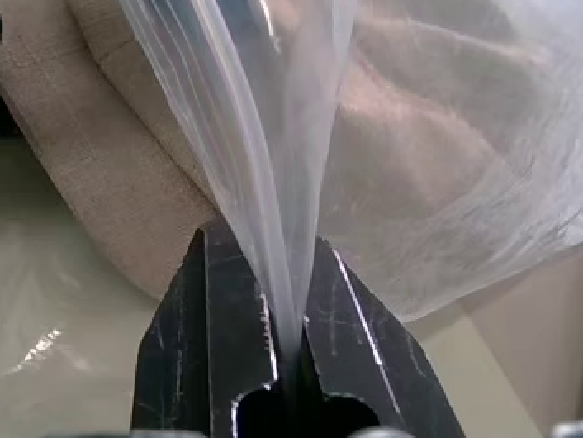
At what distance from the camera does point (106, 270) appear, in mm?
177 mm.

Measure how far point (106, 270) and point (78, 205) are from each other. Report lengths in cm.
2.0 cm.

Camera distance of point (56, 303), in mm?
163 mm.

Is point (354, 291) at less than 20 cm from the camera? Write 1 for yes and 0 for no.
1

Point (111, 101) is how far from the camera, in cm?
18.9 cm.

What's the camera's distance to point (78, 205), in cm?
17.1 cm.

